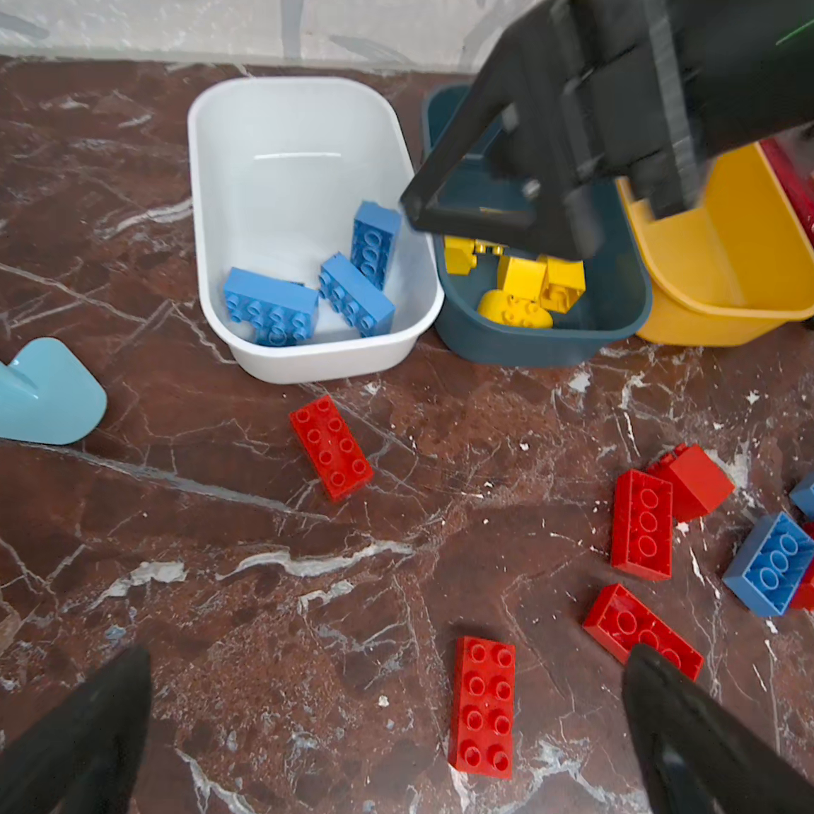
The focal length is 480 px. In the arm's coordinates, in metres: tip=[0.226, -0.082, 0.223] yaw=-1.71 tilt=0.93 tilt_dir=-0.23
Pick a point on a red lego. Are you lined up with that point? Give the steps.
Red lego: at (481, 706)
Spot straight below the gripper: (336, 664)
Offset right in the image ≈ 0.084 m
Offset up in the image ≈ -0.021 m
Image right, in the arm's axes = (cos(yaw), sin(yaw)) = (cos(-1.71), sin(-1.71)) = (-0.139, -0.990)
Image up, in the arm's axes = (-sin(yaw), cos(yaw)) = (0.990, -0.139)
Move = offset right × image right + offset up × image up = 0.084 × (-0.139, -0.990) + (-0.021) × (0.990, -0.139) = (-0.032, -0.080) m
Target = tip + move = (0.226, -0.082) + (-0.032, -0.080) = (0.194, -0.162) m
Length of the move = √((-0.032)² + (-0.080)²) = 0.086 m
Lined up (within 0.02 m)? 0.086 ≥ 0.02, so no
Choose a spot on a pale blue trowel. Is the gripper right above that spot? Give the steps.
Pale blue trowel: at (32, 392)
Spot straight below the gripper: (336, 664)
Offset right in the image ≈ -0.213 m
Offset up in the image ≈ 0.156 m
Image right, in the arm's axes = (cos(yaw), sin(yaw)) = (cos(-1.71), sin(-1.71)) = (-0.139, -0.990)
Image up, in the arm's axes = (-sin(yaw), cos(yaw)) = (0.990, -0.139)
Move = offset right × image right + offset up × image up = -0.213 × (-0.139, -0.990) + 0.156 × (0.990, -0.139) = (0.184, 0.189) m
Target = tip + move = (0.226, -0.082) + (0.184, 0.189) = (0.410, 0.107) m
Length of the move = √(0.184² + 0.189²) = 0.264 m
Lined up (within 0.02 m)? 0.264 ≥ 0.02, so no
